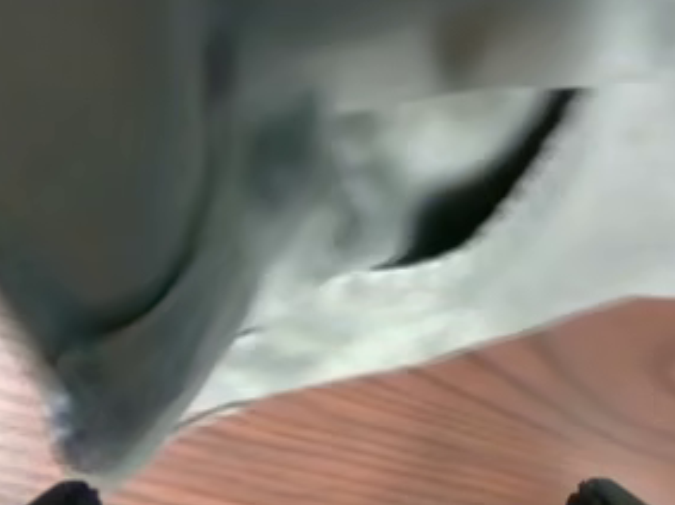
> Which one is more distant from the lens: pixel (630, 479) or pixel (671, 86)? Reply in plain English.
Pixel (630, 479) is the more distant one.
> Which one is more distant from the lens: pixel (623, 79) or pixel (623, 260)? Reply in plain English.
Pixel (623, 260) is the more distant one.
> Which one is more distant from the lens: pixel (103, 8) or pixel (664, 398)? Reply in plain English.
Pixel (664, 398) is the more distant one.
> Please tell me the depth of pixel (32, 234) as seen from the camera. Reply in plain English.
Around 0.192 metres.
